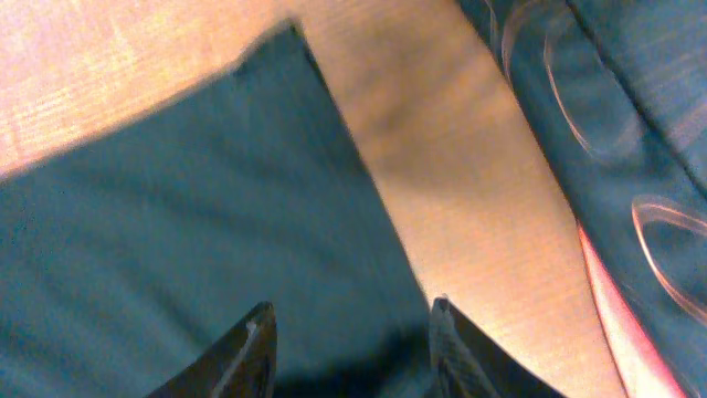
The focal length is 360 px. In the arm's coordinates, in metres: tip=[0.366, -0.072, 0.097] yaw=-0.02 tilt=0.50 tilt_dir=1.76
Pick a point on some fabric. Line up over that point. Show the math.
Fabric: at (600, 59)
Where the gripper would land: (372, 271)
Offset right in the picture ≈ 0.115 m
Offset up in the picture ≈ 0.109 m
Picture right, in the arm's axes = (cos(yaw), sin(yaw)) = (cos(-0.02), sin(-0.02)) = (1.000, -0.020)
Picture up, in the arm's axes = (-sin(yaw), cos(yaw)) = (0.020, 1.000)
Move = offset right * picture right + offset up * picture up = 0.115 * (1.000, -0.020) + 0.109 * (0.020, 1.000) = (0.117, 0.107) m
Target = tip + move = (0.366, -0.072) + (0.117, 0.107) = (0.483, 0.035) m
Length of the move = sqrt(0.117^2 + 0.107^2) = 0.159 m
Lined up already (within 0.02 m)? 0.159 >= 0.02, so no
